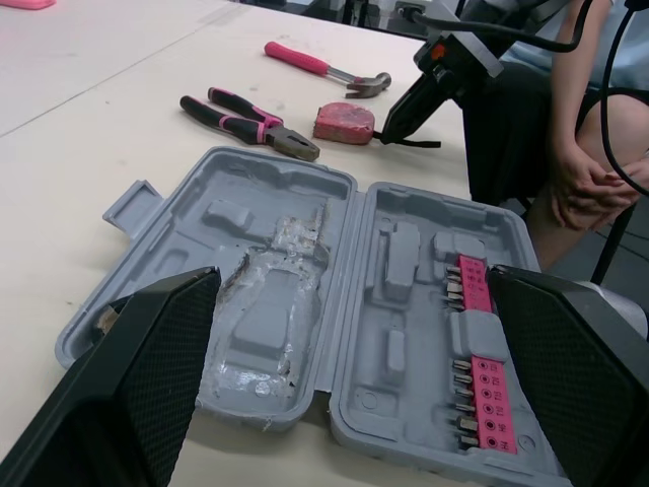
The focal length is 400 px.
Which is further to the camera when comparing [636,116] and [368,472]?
[636,116]

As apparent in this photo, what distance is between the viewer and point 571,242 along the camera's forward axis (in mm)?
883

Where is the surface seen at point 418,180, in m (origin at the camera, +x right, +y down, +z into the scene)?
(0.087, -0.060, 0.360)

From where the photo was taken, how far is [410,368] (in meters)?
0.21

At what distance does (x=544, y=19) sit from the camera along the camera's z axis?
0.992 feet

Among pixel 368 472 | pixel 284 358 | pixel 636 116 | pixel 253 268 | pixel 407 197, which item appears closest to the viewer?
pixel 368 472

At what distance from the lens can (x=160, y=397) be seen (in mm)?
67

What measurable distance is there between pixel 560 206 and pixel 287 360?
2.728 ft

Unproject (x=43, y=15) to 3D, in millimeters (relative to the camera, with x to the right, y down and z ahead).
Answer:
(-390, -323, 547)

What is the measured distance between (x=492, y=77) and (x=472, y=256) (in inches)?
6.69

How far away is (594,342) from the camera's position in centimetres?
6.3

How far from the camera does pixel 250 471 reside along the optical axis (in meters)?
0.17

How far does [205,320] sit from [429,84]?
1.088ft

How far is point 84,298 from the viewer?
221 mm

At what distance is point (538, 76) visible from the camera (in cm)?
81.2

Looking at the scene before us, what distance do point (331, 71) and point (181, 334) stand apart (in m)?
0.50

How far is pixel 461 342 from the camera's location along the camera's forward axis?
0.696 feet

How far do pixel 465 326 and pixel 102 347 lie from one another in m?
0.20

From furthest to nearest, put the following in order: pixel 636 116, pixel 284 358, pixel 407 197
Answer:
pixel 636 116 → pixel 407 197 → pixel 284 358

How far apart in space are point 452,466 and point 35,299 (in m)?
0.23

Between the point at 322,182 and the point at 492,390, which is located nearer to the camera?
the point at 492,390

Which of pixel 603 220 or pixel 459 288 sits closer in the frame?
pixel 459 288

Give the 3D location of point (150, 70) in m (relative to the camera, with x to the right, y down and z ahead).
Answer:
(-0.201, -0.205, 0.457)
